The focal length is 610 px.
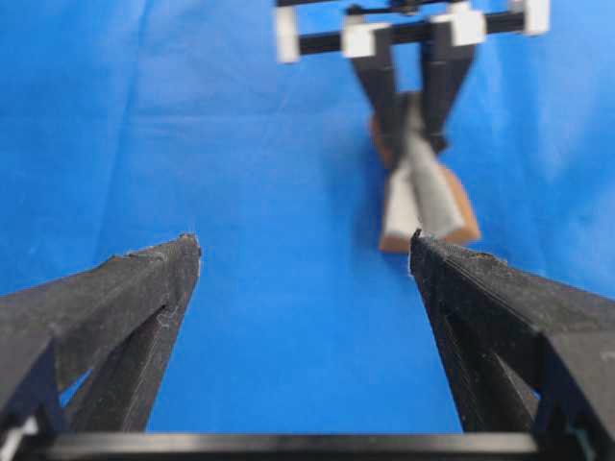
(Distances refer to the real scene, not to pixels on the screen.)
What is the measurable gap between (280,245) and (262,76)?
5.71 inches

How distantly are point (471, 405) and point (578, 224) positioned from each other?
28.2cm

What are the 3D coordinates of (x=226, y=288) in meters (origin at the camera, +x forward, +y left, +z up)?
(0.377, 0.043, -0.038)

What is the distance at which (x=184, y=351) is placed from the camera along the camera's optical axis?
35.9 cm

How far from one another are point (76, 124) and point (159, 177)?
8.6 centimetres

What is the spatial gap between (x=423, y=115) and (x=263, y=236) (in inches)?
4.87

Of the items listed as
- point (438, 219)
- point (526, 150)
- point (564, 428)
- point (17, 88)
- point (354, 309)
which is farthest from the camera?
point (17, 88)

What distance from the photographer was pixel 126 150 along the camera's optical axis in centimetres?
43.7

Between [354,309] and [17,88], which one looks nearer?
[354,309]

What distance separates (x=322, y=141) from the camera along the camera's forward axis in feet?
1.39

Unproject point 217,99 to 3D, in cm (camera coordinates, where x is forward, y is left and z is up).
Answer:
(45.3, 5.9, 9.4)

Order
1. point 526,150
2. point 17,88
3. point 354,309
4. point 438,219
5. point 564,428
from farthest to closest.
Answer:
point 17,88
point 526,150
point 354,309
point 438,219
point 564,428

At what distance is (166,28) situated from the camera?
49.6 cm

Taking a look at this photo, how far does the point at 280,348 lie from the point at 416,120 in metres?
0.16

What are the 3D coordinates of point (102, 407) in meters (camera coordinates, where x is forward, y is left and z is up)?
(0.126, 0.040, -0.038)

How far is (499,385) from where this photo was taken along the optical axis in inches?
5.00

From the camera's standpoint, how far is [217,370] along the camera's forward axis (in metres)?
0.35

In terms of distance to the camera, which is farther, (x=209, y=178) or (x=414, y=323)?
(x=209, y=178)

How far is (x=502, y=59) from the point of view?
44.3 cm

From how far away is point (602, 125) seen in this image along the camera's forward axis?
15.91 inches

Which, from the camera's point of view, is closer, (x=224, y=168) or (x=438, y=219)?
(x=438, y=219)

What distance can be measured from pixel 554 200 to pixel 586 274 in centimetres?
5.2

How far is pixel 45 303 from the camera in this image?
0.349ft
